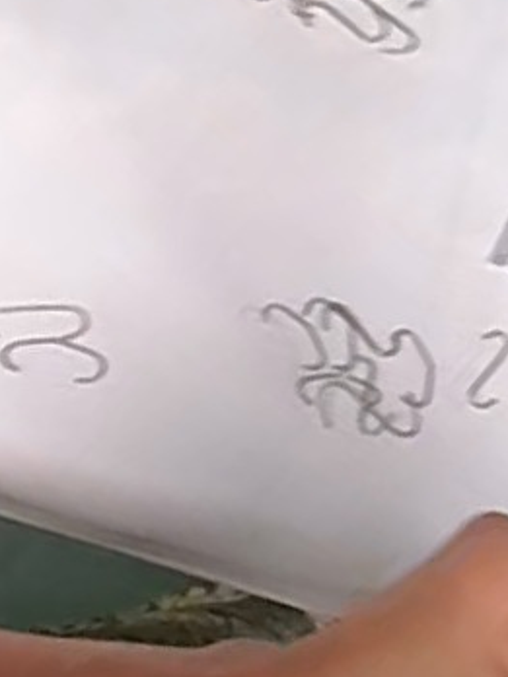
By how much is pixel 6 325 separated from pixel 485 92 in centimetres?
22.0

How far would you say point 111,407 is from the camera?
44.8 cm

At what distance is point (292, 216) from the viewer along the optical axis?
0.470m

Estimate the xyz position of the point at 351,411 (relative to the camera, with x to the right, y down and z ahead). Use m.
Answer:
(0.038, 0.029, 0.448)

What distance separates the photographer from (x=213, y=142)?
0.480 meters

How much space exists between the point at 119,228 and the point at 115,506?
0.373ft

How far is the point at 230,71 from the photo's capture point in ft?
1.601

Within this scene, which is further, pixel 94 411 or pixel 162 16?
pixel 162 16

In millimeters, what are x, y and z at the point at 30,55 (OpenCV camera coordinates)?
(-94, -119, 490)

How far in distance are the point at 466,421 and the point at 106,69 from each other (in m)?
0.210

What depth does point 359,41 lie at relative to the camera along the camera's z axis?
489 mm

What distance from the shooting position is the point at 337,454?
44.2cm

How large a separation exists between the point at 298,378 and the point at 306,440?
0.084 feet

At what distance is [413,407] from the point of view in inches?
17.62

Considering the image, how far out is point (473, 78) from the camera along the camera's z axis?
1.581 ft

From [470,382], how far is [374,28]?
15.9cm

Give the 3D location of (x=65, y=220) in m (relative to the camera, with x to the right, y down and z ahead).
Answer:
(-0.077, -0.048, 0.472)

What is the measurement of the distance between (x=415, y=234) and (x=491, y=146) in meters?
0.050

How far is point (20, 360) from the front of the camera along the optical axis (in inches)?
17.97
